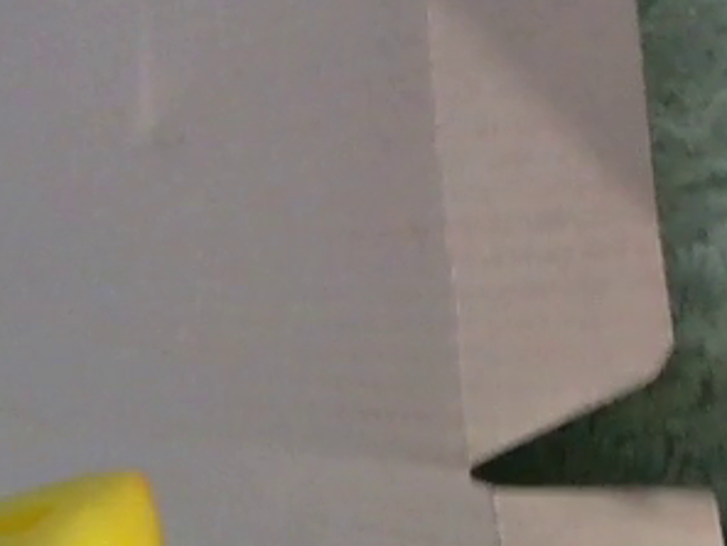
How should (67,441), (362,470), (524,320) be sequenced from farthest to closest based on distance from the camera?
(67,441) > (362,470) > (524,320)

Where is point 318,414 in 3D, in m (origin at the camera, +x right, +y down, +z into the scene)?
(-0.006, 0.021, 0.150)

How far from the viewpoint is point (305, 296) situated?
0.496 ft

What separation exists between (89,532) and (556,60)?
7.5 cm

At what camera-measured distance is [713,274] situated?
0.125 metres

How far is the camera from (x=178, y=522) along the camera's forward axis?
0.608ft

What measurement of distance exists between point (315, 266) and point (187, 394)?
0.043m

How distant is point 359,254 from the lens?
14.1cm

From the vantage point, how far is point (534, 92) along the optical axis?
12.1 centimetres

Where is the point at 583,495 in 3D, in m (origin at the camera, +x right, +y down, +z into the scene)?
(0.027, 0.027, 0.117)

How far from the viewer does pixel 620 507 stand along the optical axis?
0.377ft

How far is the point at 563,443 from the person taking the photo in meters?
0.150

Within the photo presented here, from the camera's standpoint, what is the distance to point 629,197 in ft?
0.363

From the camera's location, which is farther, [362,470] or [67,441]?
[67,441]

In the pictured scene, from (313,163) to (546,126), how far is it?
0.141 feet

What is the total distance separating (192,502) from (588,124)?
104 mm

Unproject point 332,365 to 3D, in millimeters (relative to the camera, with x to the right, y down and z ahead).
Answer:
(-4, 13, 147)

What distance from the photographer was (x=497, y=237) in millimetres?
121

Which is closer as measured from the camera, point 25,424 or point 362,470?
point 362,470

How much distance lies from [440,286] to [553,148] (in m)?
0.024

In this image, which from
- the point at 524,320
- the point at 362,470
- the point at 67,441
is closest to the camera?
the point at 524,320

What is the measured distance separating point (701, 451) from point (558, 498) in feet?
0.092
